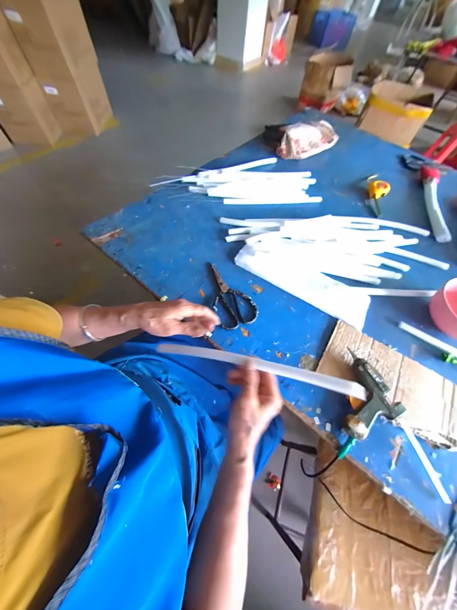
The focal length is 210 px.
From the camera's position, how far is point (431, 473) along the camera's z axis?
357 mm

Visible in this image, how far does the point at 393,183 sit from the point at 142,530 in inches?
43.10

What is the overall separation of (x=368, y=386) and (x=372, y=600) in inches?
17.32

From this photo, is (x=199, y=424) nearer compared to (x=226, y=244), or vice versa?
(x=199, y=424)

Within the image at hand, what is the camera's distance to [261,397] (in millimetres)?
307

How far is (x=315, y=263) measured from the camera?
543 mm

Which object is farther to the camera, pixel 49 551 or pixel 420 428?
pixel 420 428

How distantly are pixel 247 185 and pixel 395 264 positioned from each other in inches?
19.03

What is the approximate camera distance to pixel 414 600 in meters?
0.43

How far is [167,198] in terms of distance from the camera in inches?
26.29

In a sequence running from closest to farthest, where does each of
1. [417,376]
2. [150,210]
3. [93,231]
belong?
[417,376]
[93,231]
[150,210]

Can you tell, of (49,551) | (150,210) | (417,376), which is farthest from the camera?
(150,210)

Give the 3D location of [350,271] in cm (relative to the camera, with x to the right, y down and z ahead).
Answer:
(30.9, -8.5, 54.2)

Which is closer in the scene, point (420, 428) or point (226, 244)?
point (420, 428)

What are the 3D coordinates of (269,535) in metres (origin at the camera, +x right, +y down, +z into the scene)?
(0.138, 0.779, 0.722)

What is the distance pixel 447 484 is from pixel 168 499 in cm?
45.8

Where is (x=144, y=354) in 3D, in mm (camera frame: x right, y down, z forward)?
(-189, 111, 482)

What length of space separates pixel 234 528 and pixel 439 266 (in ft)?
2.47

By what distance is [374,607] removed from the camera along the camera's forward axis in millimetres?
420

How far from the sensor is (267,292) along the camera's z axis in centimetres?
52.1

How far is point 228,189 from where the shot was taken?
674 millimetres

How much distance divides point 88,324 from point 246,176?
0.62 m

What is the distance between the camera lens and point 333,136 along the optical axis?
81.7cm
